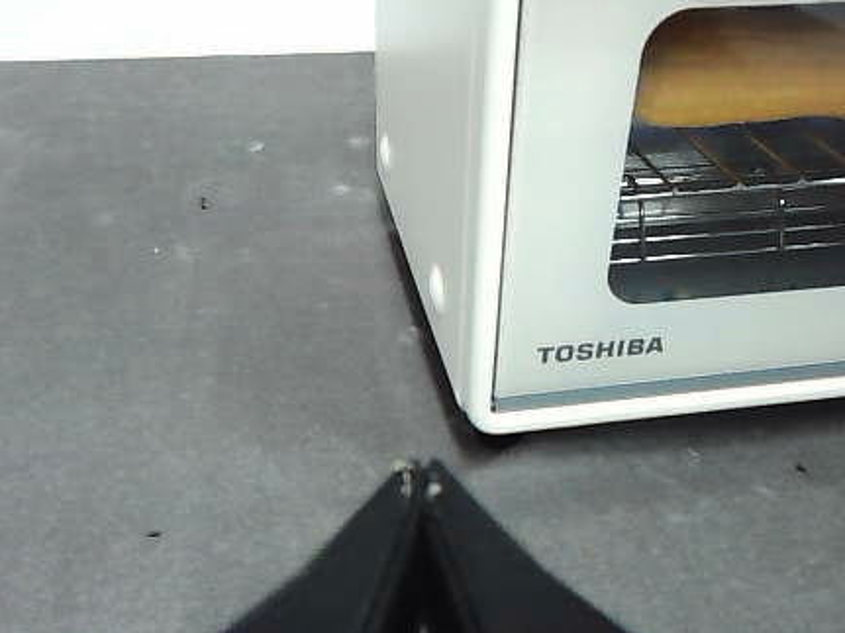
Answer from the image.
The in-plane displacement between the gripper axis and the oven at (455, 75) amounts to 0.9 cm to the right and 4.5 cm up.
The fingertips would draw even with the oven at (455, 75) after a forward move of 15.6 cm.
